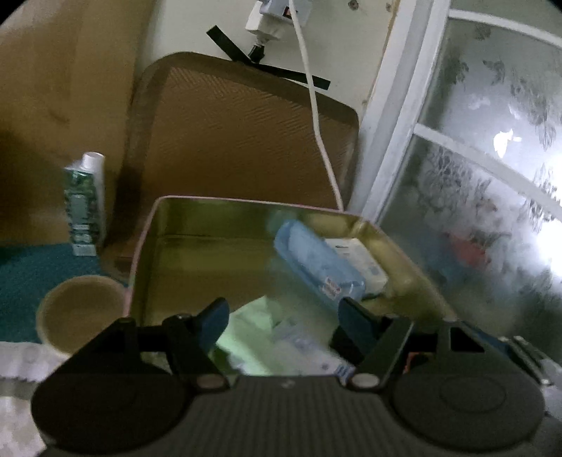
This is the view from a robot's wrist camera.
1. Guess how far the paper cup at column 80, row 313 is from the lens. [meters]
0.138 m
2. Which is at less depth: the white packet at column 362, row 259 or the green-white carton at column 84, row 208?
the green-white carton
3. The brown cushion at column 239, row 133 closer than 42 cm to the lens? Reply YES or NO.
YES
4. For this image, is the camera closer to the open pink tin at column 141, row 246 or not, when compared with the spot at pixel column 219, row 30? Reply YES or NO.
YES
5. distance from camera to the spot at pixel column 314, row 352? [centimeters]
19.6 cm
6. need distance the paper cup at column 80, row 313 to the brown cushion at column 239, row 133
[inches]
11.0 in
